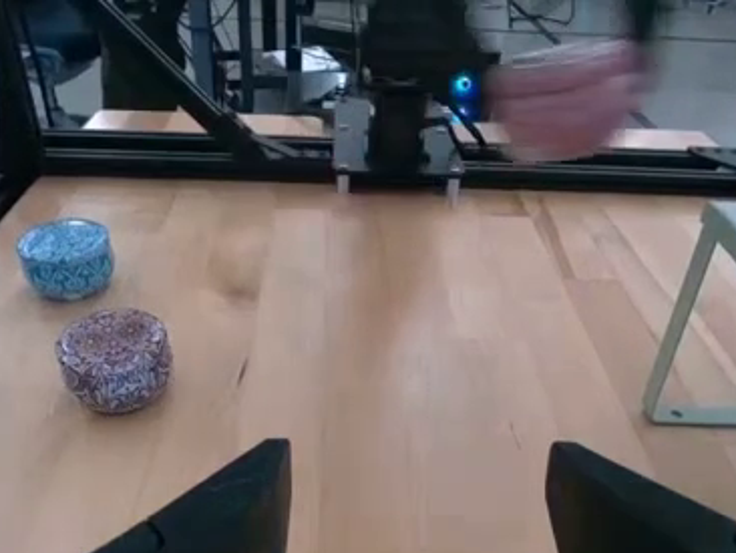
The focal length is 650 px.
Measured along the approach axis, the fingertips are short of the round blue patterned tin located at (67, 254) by 349 mm.
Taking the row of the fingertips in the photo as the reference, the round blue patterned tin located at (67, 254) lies above it.
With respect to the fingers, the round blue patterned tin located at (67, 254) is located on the left.
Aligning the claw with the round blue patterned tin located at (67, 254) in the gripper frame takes 217 mm to the left and 35 mm down.
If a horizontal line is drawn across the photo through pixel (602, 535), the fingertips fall above it.
